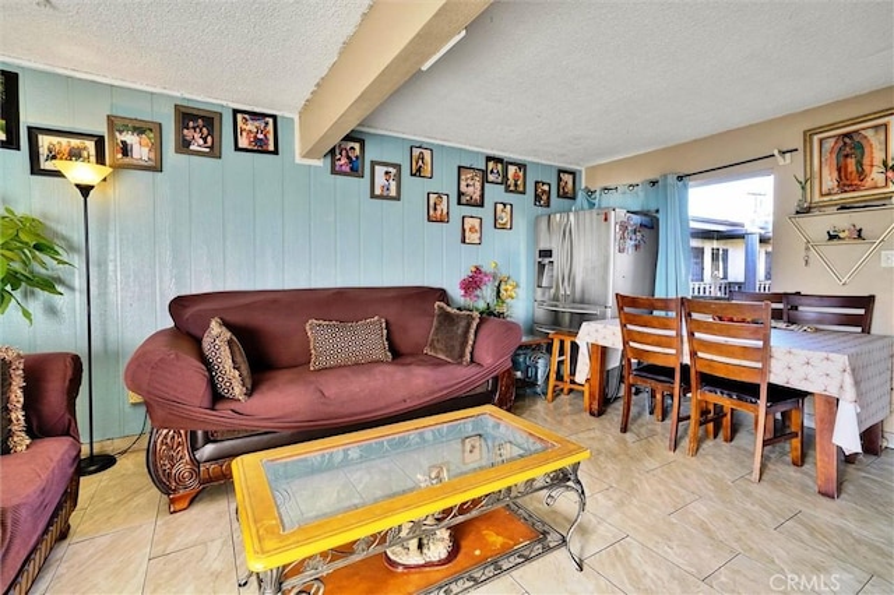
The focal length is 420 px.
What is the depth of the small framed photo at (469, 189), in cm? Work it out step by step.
Edge pixels: (471, 166), (471, 206)
Actual size ≈ 36.1 cm
Size in the image = 206 - 166 = 40 px
Depth = focal length * actual size / size in the image = 420 * 36.1 / 40 = 379.1 cm
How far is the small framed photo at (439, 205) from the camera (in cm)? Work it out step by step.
Edge pixels: (438, 192), (438, 223)
Actual size ≈ 26.6 cm
Size in the image = 223 - 192 = 31 px
Depth = focal length * actual size / size in the image = 420 * 26.6 / 31 = 360.4 cm
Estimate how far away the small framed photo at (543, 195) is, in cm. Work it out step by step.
Edge pixels: (542, 181), (541, 207)
Actual size ≈ 27.0 cm
Size in the image = sqrt((542 - 541)^2 + (207 - 181)^2) = 26 px
Depth = focal length * actual size / size in the image = 420 * 27.0 / 26 = 436.2 cm
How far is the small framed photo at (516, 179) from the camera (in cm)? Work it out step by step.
Edge pixels: (515, 162), (515, 194)
Actual size ≈ 31.1 cm
Size in the image = 194 - 162 = 32 px
Depth = focal length * actual size / size in the image = 420 * 31.1 / 32 = 408.2 cm
